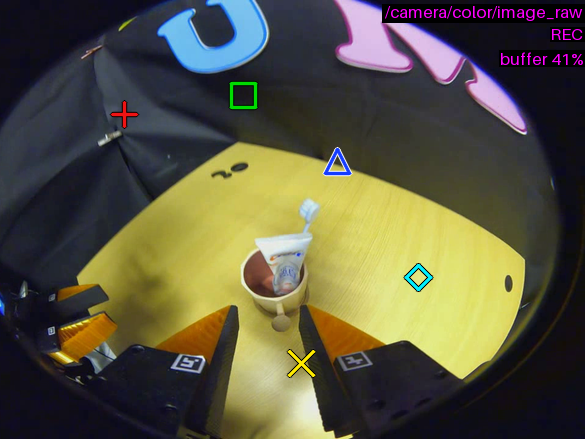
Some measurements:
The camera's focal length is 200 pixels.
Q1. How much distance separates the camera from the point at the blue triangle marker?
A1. 49.4 cm

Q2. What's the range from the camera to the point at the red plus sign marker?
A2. 46.0 cm

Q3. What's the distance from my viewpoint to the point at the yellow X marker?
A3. 22.0 cm

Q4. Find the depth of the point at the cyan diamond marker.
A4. 29.3 cm

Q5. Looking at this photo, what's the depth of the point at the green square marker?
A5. 39.1 cm

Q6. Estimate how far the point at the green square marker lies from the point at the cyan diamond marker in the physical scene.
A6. 59.1 cm

